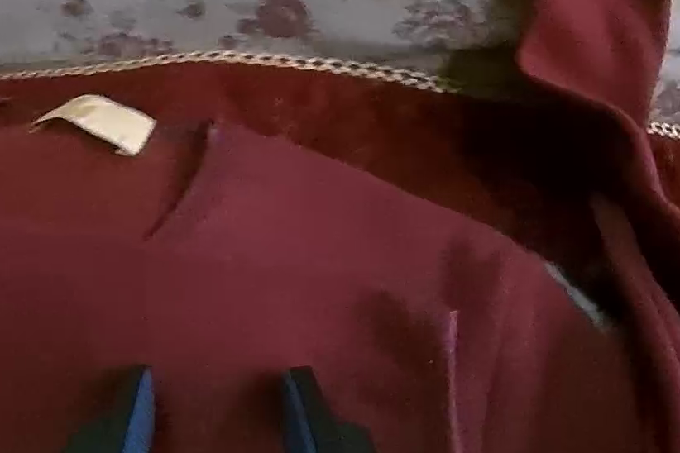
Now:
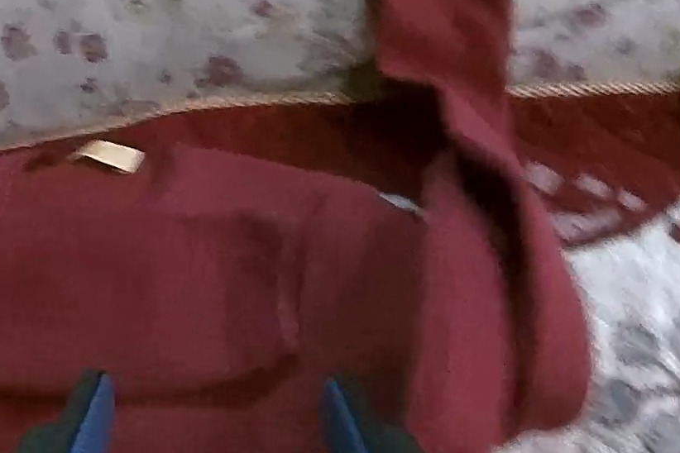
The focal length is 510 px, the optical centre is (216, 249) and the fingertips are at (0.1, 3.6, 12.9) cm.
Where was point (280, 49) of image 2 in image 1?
[374, 0]
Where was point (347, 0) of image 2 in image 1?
out of view
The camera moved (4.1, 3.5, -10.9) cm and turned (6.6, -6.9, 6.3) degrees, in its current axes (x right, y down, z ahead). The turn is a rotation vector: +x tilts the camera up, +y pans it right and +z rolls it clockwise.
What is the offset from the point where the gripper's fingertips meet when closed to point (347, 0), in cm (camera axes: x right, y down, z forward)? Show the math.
Match in image 1: out of view, so can't triangulate
Depth ≈ 28.3 cm
Right of the camera ≈ 8.2 cm
Down from the camera ≈ -15.5 cm
From the fingertips = (right, down, depth) - fingertips = (8.2, -15.5, 28.3) - (0.1, 3.6, 12.9) = (8.1, -19.1, 15.4) cm
Between the fingers? no
